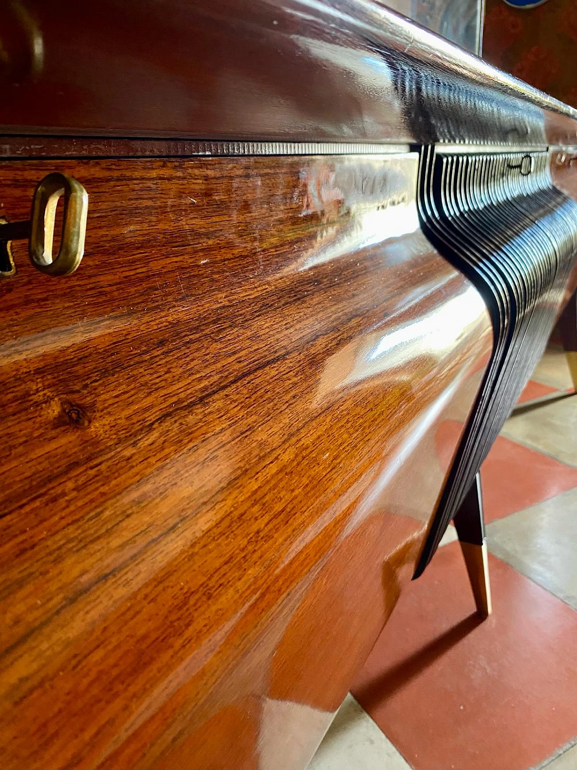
How far does the camera sit from the tapered cabinet leg at x=474, y=546?
(1) 163 centimetres (2) 326 centimetres (3) 40 centimetres (4) 81 centimetres
(4) 81 centimetres
